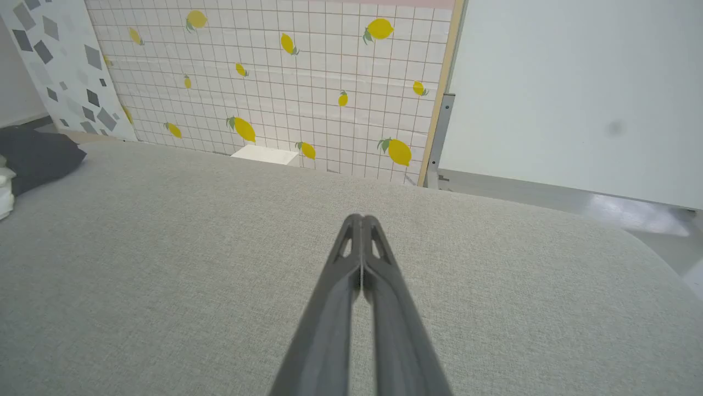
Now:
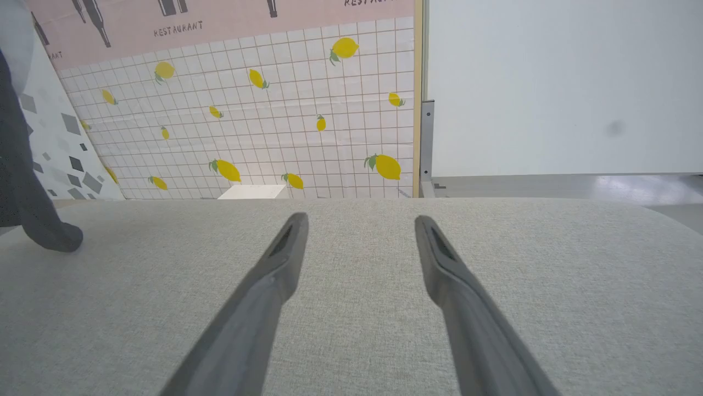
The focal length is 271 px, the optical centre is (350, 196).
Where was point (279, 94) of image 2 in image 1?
[307, 63]
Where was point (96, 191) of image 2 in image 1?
[110, 128]
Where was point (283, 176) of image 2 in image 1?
[297, 144]
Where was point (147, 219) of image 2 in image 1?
[183, 168]
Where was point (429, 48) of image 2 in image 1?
[460, 42]
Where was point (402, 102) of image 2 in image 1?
[425, 92]
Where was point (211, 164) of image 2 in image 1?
[228, 120]
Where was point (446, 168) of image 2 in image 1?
[453, 162]
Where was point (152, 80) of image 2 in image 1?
[183, 26]
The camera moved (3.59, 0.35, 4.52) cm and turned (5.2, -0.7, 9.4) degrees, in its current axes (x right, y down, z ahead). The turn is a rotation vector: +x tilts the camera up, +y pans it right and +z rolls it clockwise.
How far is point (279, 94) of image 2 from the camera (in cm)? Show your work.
In image 1: (307, 63)
Lens distortion: small
Without the rotation = (307, 63) rotated by (-5.2, 0.7, -9.4) degrees = (294, 100)
Disparity in x = 294 - 279 = 15 px
Pixels from centre = 294 - 350 = -56 px
Depth = (focal length · move right - pixels from centre · move ahead) / disparity = (271 · 3.59 - (-56) · 4.52) / 15 = (972.89 - (-253.12)) / 15 = 1226.01 / 15 = 81.7 cm
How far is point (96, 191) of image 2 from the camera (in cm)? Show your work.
In image 1: (110, 128)
Lens distortion: too large to triangulate
Depth by eye ≈ 117.5 cm
